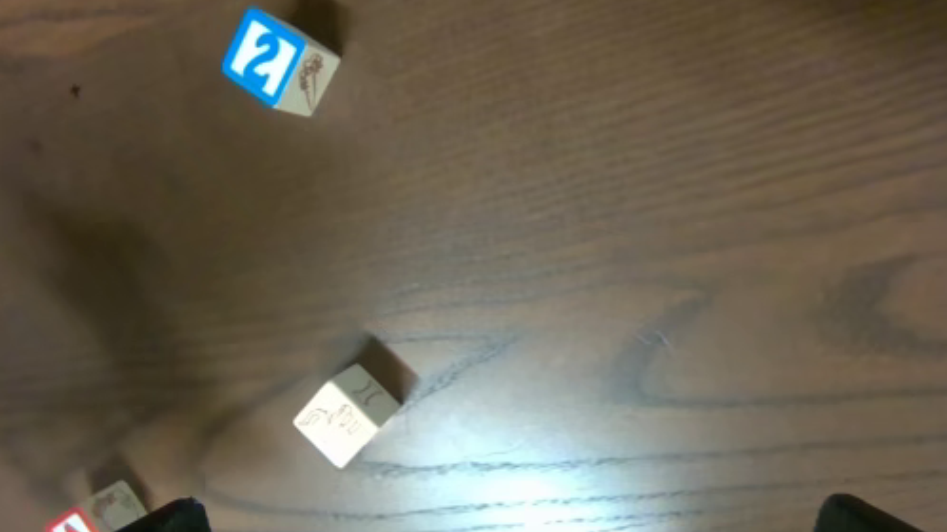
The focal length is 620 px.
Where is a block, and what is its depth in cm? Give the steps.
Pixel: (278, 63)
Edge pixels: (261, 101), (296, 31)
Apparent size = sqrt((296 - 261)^2 + (101 - 31)^2) = 78 px
True size: about 3.1 cm
Distance from the camera = focal length * true size / apparent size = 620 * 3.1 / 78 = 24.6 cm
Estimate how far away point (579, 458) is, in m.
0.281
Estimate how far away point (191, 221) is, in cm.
30.1
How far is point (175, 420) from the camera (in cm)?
32.5
